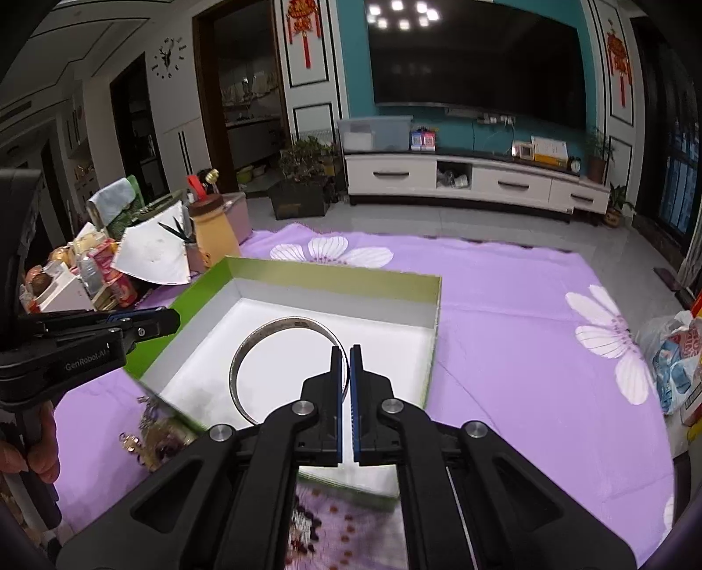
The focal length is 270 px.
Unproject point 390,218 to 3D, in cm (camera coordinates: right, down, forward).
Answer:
(27.1, -42.1, 165.3)

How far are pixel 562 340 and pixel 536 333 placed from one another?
0.128 ft

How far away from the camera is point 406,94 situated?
1516 mm

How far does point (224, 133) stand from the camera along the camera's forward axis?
7.398 feet

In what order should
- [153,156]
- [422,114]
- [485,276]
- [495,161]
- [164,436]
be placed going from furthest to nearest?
[153,156] → [422,114] → [495,161] → [485,276] → [164,436]

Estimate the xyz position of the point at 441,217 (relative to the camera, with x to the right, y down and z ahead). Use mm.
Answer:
(597, -430, 1609)

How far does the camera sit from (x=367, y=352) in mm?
280

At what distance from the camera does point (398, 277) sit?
0.269 m

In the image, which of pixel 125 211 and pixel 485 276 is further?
pixel 125 211

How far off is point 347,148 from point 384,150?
249 mm

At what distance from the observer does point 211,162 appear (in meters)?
2.223

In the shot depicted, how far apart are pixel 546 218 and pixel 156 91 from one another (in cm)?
382.6

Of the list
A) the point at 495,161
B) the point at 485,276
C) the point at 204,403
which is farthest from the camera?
the point at 495,161

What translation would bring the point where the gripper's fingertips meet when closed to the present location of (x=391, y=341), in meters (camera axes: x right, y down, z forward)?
(0.047, 0.025, 0.158)

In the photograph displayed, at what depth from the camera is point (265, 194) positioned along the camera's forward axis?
247.0 centimetres

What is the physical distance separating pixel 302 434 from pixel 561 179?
6.814 ft

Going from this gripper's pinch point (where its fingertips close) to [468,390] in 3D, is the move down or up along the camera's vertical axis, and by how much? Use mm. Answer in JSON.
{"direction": "down", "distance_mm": 65}

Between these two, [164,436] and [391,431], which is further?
[164,436]

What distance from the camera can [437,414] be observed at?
212mm

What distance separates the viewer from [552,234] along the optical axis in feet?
4.444

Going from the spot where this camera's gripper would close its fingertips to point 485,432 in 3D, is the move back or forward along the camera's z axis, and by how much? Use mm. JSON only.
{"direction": "back", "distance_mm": 67}

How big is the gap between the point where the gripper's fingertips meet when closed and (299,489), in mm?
138

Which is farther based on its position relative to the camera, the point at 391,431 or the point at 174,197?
the point at 174,197

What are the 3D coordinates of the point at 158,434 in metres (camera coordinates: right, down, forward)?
(-0.175, 0.139, 0.176)

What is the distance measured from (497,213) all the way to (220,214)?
5.876 ft

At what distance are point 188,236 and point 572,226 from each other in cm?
220.2

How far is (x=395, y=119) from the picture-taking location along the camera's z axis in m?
1.444
